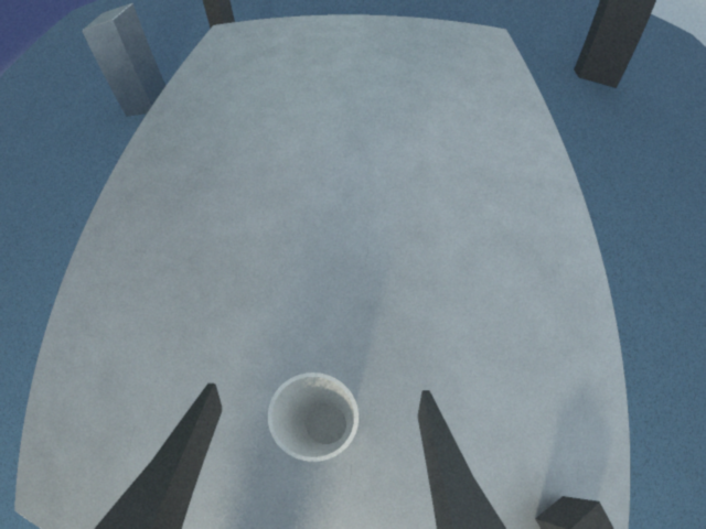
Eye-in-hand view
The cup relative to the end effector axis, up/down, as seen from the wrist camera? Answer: 185 millimetres down in the tool frame.
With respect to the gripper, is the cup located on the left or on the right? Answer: Left, judging by the image.
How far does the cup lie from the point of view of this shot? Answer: 332 millimetres or so.
